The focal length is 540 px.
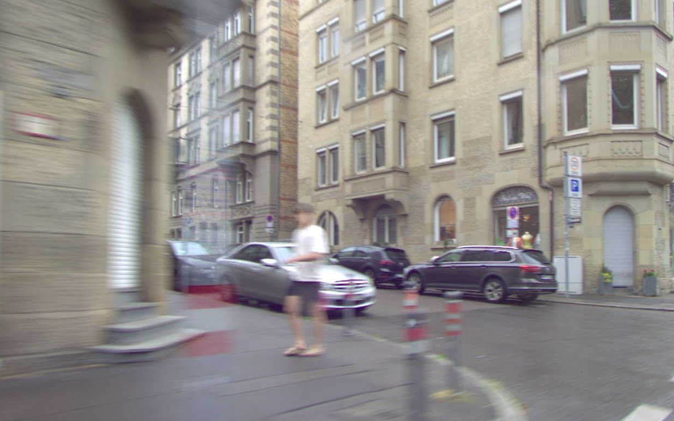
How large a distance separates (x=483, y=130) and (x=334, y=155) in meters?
11.9

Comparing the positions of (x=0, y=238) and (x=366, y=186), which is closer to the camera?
(x=0, y=238)

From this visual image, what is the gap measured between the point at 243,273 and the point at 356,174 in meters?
13.5

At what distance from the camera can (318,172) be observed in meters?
29.0

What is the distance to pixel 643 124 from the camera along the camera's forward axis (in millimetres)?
16929

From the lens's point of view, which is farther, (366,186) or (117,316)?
(366,186)

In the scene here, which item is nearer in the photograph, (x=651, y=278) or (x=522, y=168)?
(x=651, y=278)

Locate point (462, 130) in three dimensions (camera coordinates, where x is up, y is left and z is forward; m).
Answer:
(3.00, -4.90, 21.58)

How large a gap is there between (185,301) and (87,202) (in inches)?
180

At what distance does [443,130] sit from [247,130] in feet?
48.7

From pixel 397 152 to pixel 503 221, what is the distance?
208 inches

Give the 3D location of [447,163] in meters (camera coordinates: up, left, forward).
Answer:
(1.80, -4.44, 22.00)

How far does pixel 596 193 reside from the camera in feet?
57.4

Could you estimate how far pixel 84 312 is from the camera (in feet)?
17.8

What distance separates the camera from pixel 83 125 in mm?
5638

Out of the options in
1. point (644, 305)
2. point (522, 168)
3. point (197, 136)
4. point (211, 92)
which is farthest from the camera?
point (197, 136)

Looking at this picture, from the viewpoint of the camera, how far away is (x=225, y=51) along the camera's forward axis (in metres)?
2.22

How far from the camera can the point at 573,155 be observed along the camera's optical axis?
1584 cm

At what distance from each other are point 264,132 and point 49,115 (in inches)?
1108

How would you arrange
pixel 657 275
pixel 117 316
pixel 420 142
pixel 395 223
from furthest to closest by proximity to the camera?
1. pixel 395 223
2. pixel 420 142
3. pixel 657 275
4. pixel 117 316

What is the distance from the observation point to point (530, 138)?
758 inches

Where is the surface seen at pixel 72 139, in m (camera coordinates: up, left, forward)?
(0.70, 2.73, 5.53)

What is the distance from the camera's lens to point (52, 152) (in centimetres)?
539
